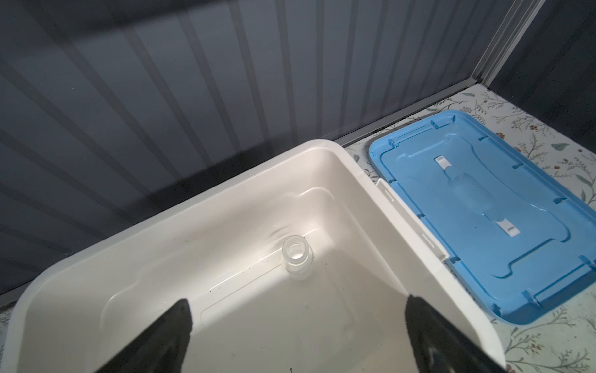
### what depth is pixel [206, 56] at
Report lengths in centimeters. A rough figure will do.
Roughly 28 centimeters.

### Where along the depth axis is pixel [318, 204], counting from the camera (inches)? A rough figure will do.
Around 13 inches.

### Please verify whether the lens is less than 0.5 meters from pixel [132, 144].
yes

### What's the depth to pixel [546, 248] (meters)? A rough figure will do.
Close to 0.33 meters.

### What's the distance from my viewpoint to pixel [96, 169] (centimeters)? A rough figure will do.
Roughly 31 centimeters from the viewpoint.

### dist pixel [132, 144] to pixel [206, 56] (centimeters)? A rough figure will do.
approx 16 centimeters

